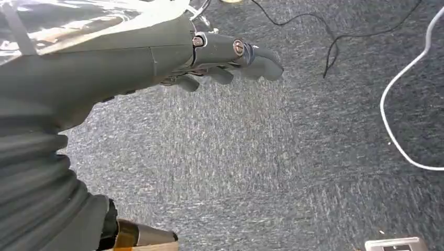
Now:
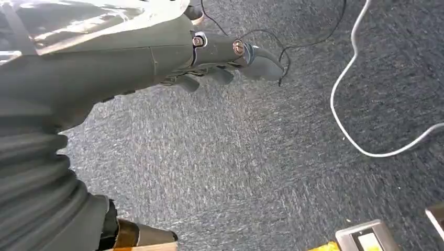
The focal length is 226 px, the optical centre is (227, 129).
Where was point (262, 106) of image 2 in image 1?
[300, 97]
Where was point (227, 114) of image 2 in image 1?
[262, 100]
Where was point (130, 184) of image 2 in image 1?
[156, 159]
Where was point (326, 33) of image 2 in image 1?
[385, 22]
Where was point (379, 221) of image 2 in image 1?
[418, 240]
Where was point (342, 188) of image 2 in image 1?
[379, 197]
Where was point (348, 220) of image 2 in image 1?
[381, 232]
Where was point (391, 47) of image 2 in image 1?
out of view
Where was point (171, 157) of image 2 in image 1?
[199, 138]
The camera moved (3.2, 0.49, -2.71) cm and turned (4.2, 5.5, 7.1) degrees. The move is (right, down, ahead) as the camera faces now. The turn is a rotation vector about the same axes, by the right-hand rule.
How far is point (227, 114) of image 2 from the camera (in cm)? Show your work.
In image 1: (262, 100)
Lens distortion: small
Corrected for the turn = (262, 100) rotated by (-4.2, -5.5, -7.1) degrees = (237, 114)
Disparity in x = 237 − 227 = 10 px
Pixels from centre = 237 − 227 = 10 px
Depth = (focal length × move right − pixels from centre × move ahead) / disparity = (226 × 3.2 − 10 × (-2.71)) / 10 = (723.2 − (-27.1)) / 10 = 750.3 / 10 = 75.0 cm
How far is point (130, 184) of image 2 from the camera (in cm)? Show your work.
In image 1: (156, 159)
Lens distortion: small
Corrected for the turn = (156, 159) rotated by (-4.2, -5.5, -7.1) degrees = (136, 188)
Disparity in x = 136 − 130 = 6 px, too small to triangulate
Depth ≈ 74.6 cm
